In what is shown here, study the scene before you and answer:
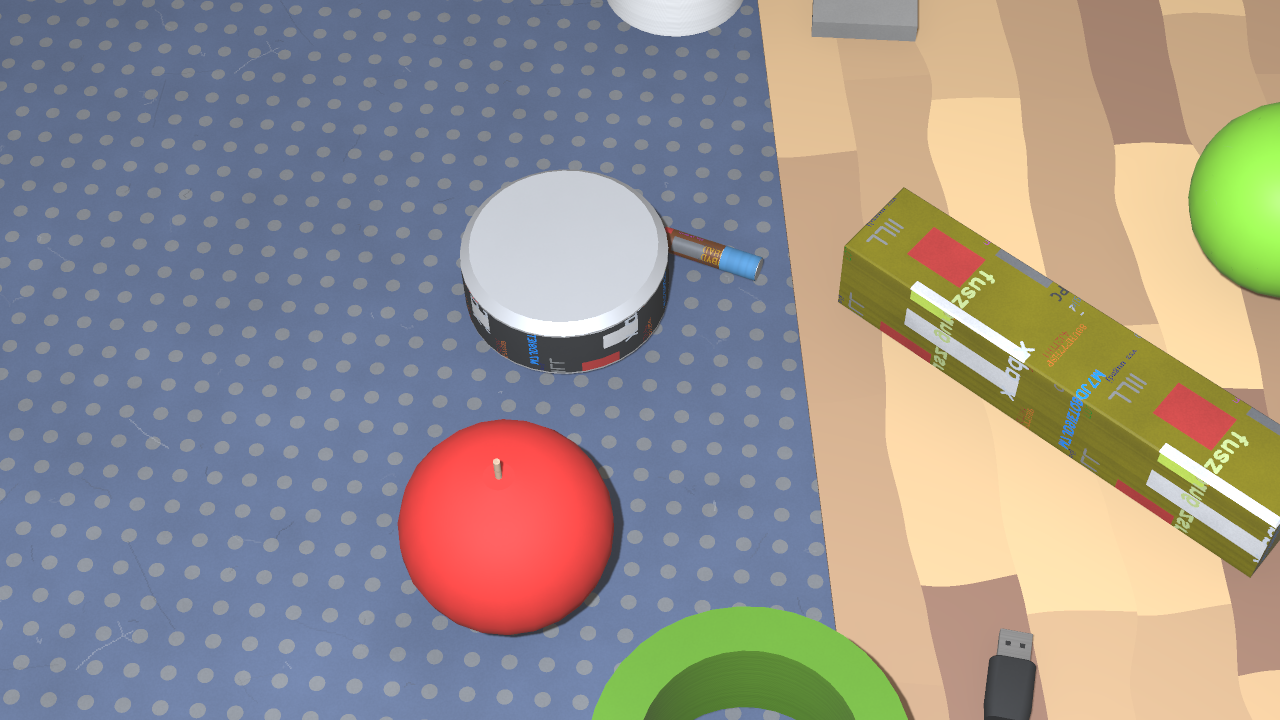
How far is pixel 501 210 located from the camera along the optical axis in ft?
2.634

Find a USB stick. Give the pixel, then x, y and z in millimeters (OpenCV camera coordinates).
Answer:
(1010, 678), at (134, 116, 709)

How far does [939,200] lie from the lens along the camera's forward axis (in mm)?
843

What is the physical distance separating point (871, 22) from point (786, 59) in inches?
1.65

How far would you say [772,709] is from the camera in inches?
28.05

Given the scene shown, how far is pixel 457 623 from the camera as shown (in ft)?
2.333

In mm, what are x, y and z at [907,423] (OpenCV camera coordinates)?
(107, 25, 781)

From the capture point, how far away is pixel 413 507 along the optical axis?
0.698 metres

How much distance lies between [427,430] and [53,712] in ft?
0.584

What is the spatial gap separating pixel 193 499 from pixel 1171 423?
0.378 meters

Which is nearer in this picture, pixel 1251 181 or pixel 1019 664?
pixel 1019 664

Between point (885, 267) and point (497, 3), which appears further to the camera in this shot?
point (497, 3)

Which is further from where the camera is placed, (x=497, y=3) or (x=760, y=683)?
(x=497, y=3)

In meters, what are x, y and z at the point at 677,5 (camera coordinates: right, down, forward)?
(0.017, -0.161, 0.885)

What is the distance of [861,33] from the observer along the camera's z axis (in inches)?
35.16

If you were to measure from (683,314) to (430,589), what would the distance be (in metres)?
0.181

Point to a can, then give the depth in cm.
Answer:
(565, 271), 78.5 cm

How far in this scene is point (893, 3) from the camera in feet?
2.935

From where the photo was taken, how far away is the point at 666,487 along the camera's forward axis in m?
0.769
